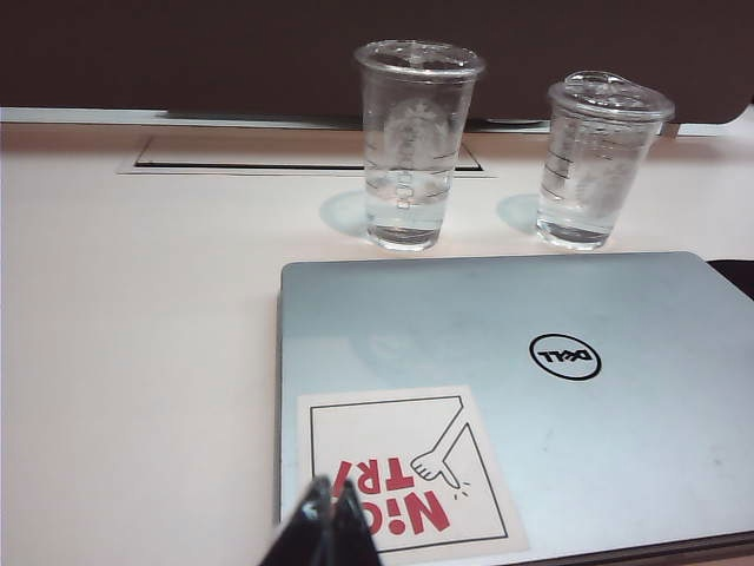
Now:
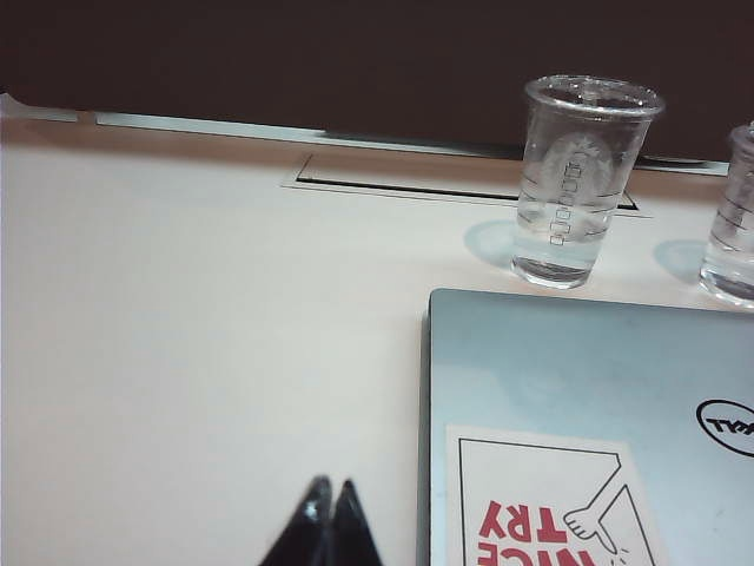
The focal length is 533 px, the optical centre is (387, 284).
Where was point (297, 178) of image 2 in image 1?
[136, 163]
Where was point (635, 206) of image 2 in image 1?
[481, 168]
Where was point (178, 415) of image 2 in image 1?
[1, 433]
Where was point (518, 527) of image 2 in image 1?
[368, 481]
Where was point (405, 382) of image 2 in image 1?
[260, 361]
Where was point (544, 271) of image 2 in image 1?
[398, 236]
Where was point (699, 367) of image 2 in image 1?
[532, 307]
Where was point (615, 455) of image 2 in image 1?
[458, 398]
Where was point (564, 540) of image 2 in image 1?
[412, 485]
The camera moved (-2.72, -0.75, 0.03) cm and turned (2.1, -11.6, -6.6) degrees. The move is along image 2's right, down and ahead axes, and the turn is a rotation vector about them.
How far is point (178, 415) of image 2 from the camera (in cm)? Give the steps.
In image 1: (1, 433)
Lens distortion: small
Without the rotation = (1, 433) rotated by (-2.1, 11.6, 6.6) degrees = (130, 401)
Disparity in x = 130 - 178 = -48 px
Pixels from centre = 130 - 387 = -257 px
Depth = (focal length · move right - pixels from centre · move ahead) / disparity = (533 · (-2.72) - (-257) · 0.03) / (-48) = (-1449.76 - (-7.71)) / (-48) = -1442.05 / (-48) = 30.0 cm
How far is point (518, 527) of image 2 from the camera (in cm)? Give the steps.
In image 1: (368, 481)
Lens distortion: small
Without the rotation = (368, 481) rotated by (-2.1, 11.6, 6.6) degrees = (453, 508)
Disparity in x = 453 - 518 = -65 px
Pixels from centre = 453 - 387 = 66 px
Depth = (focal length · move right - pixels from centre · move ahead) / disparity = (533 · (-2.72) - 66 · 0.03) / (-65) = (-1449.76 - 1.98) / (-65) = -1451.74 / (-65) = 22.3 cm
